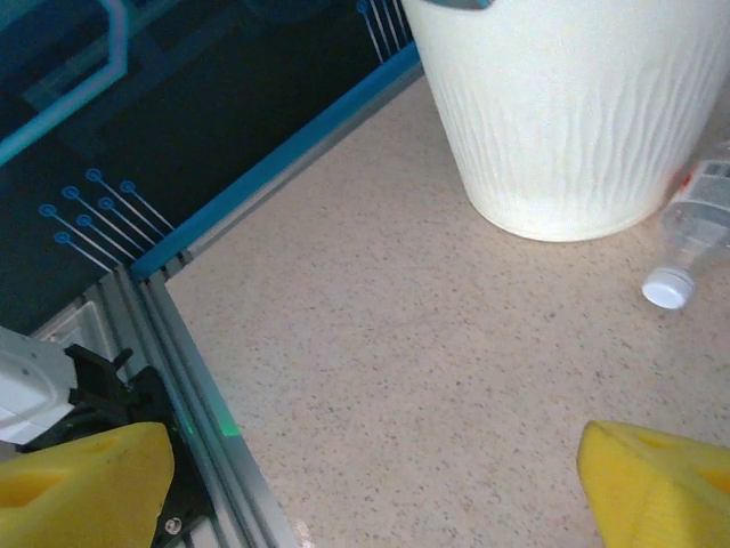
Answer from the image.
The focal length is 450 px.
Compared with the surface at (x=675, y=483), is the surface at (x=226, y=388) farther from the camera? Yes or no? yes
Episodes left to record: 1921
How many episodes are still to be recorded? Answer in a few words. 1921 episodes
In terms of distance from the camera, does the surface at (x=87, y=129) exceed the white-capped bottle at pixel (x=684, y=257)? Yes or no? yes
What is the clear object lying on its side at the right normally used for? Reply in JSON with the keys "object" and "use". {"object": "plastic bottle", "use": "holding drinks"}
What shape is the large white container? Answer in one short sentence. It is round and tapers towards its base.
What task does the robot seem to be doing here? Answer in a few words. Tidying up the tabletop, probably binning litter
